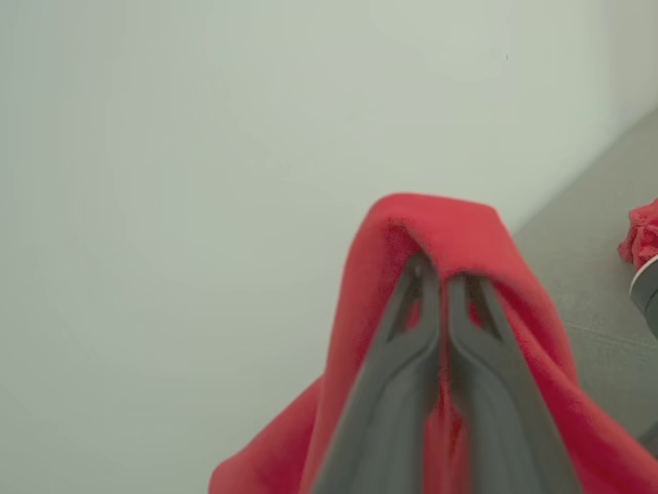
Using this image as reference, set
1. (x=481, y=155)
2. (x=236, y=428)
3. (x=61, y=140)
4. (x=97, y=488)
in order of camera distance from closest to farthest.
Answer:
(x=61, y=140) → (x=97, y=488) → (x=236, y=428) → (x=481, y=155)

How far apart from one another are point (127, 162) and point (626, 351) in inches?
20.47

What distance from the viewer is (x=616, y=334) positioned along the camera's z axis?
514 mm

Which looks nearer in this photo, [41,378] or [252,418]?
[41,378]

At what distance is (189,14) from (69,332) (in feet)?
0.947

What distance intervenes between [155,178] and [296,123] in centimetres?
15.2

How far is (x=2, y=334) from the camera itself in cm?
44.4

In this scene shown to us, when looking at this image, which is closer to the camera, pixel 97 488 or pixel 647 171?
pixel 97 488

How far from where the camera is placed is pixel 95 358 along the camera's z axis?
484 millimetres

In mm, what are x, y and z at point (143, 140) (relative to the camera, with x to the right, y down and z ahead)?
(-157, -94, 475)

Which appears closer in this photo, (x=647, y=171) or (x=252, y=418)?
(x=252, y=418)

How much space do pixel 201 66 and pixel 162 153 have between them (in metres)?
0.088

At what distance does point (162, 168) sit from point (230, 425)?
0.269 metres

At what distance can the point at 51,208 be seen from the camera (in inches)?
17.57

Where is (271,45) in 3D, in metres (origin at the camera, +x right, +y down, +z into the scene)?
(-0.059, -0.205, 0.523)

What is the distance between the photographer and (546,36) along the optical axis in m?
0.788

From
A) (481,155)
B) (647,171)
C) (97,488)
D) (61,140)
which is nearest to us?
(61,140)

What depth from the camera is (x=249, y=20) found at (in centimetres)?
50.5

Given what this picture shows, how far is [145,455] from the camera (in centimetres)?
52.4

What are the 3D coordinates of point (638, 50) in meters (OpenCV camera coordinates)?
(0.709, -0.455, 1.008)

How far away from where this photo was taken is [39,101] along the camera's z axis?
16.86 inches

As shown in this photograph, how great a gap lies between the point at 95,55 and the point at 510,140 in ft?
1.909

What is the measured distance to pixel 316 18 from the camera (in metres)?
0.544
